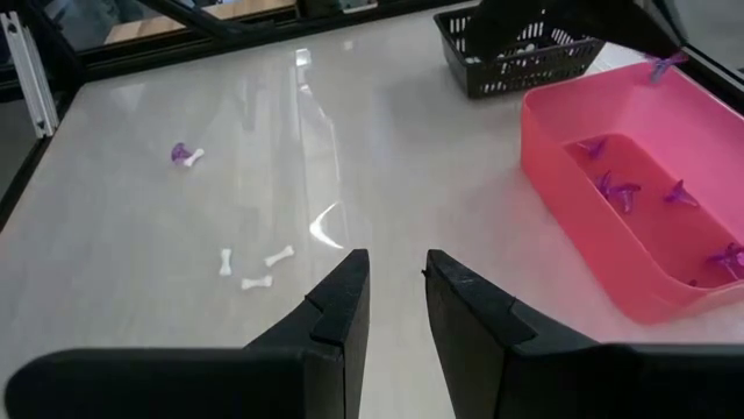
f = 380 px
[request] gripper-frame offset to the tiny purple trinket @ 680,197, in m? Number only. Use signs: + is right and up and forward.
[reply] 0.232, -0.038, 0.182
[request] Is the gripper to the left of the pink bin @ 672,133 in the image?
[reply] yes
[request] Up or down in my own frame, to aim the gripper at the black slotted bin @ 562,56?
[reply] up
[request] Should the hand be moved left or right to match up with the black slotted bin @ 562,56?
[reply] right
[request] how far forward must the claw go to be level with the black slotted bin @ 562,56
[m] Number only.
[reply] 0.307
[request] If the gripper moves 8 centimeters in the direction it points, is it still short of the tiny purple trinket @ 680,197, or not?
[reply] yes
